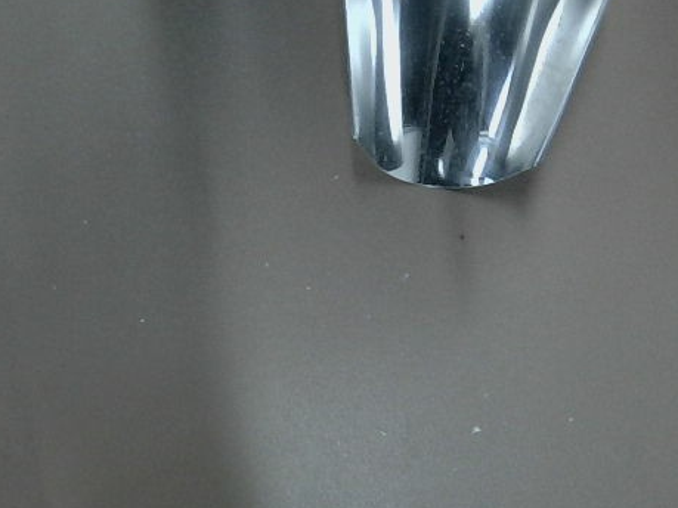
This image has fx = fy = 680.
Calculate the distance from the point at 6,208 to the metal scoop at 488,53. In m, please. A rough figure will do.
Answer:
0.19 meters
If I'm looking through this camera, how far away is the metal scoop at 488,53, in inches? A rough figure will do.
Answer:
10 inches
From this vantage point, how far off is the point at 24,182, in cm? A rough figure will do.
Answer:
27 centimeters
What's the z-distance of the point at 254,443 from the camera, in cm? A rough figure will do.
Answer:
28 centimeters
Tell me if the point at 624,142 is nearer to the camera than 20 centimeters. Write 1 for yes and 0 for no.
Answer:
0
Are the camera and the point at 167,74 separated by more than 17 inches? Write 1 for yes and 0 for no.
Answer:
0
